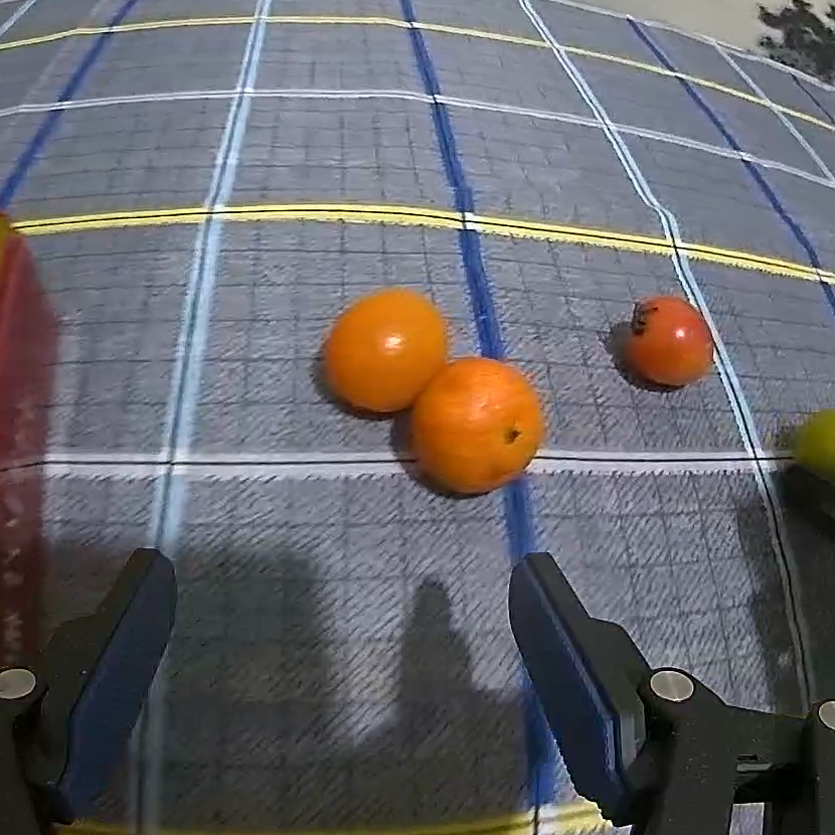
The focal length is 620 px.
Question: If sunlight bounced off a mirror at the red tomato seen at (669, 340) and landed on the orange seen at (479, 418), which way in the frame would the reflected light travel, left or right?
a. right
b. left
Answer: b. left

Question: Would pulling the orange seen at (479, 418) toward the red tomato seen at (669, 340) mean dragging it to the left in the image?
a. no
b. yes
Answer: a. no

